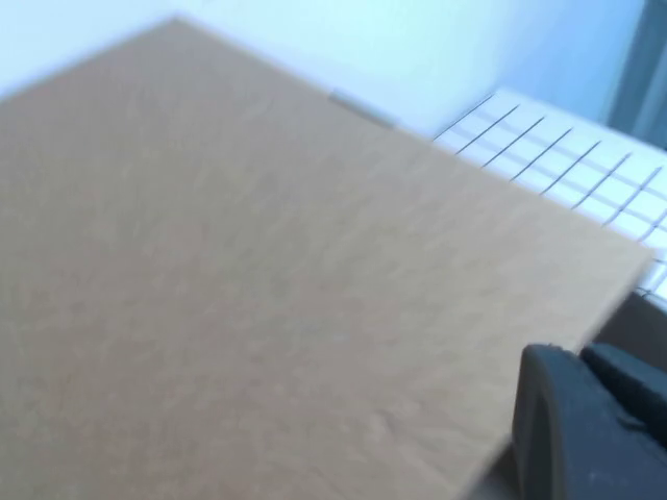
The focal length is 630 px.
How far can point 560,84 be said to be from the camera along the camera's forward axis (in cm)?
108.9

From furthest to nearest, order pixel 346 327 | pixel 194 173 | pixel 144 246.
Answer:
pixel 194 173, pixel 144 246, pixel 346 327

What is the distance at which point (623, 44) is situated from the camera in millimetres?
1229

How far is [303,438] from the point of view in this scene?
0.247 meters

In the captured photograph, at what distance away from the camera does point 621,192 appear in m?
0.741

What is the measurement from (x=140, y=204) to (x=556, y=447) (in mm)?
289

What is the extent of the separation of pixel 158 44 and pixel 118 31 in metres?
0.029

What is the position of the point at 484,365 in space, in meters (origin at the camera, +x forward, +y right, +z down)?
(0.268, 0.066, 0.045)

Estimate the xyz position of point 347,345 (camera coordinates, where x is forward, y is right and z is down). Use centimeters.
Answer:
(27.5, 0.9, 3.8)

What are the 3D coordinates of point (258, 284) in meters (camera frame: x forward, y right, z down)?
(0.298, -0.032, 0.012)

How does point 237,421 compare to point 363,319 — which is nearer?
point 237,421

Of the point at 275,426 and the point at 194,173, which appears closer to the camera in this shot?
the point at 275,426

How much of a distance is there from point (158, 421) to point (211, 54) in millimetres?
274

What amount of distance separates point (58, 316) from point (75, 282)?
0.019 m

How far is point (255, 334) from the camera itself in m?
0.279

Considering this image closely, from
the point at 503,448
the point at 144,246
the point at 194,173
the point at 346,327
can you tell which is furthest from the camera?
the point at 194,173

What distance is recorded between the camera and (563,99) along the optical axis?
1.126 meters

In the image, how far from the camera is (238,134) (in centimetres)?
37.5

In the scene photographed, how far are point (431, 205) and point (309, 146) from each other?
0.083 metres

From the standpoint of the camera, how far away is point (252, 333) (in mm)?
279

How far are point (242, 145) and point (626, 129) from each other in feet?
4.213

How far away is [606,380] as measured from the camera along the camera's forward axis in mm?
98
